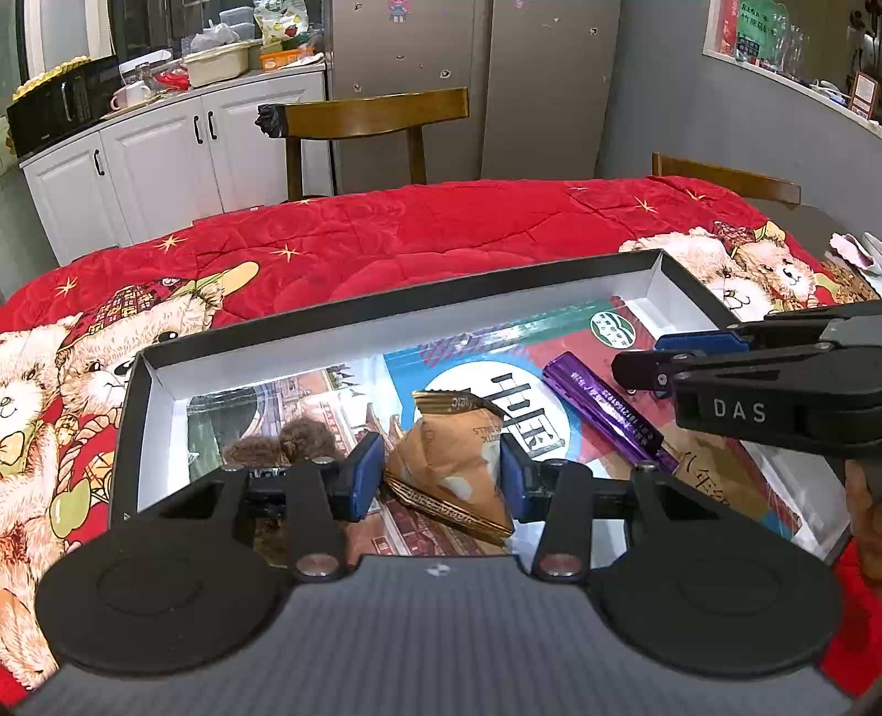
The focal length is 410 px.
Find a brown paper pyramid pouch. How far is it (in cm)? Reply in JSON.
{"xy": [442, 468], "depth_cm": 13.2}
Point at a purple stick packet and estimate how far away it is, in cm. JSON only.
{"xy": [568, 376], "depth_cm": 19.4}
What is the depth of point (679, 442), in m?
0.179
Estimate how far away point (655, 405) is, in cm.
19.5
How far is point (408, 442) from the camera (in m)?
0.137
